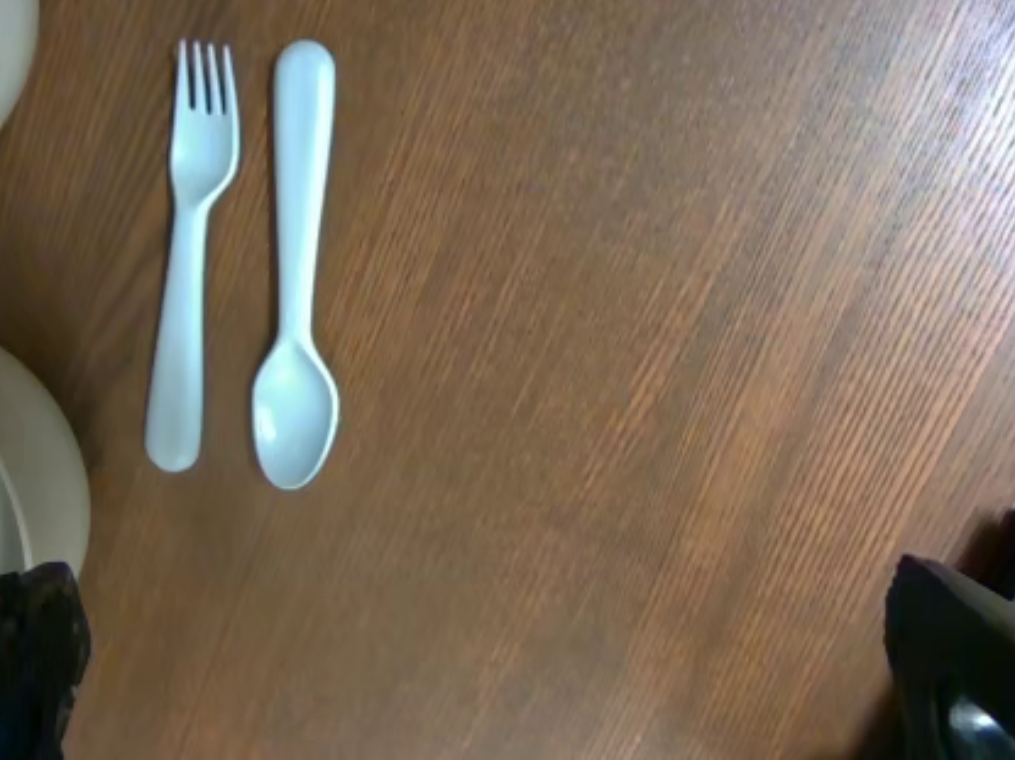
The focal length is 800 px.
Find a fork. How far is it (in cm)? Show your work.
Position in the image: (204, 157)
Edges: (176, 471), (213, 45)
Apparent size = √((213 - 176)² + (471 - 45)²) = 428 px
Actual size ≈ 16.2 cm
Distance = focal length · actual size / apparent size = 800 · 16.2 / 428 = 30.3 cm
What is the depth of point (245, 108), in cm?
28.8
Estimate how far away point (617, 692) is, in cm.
30.6
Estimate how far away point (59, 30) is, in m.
0.294
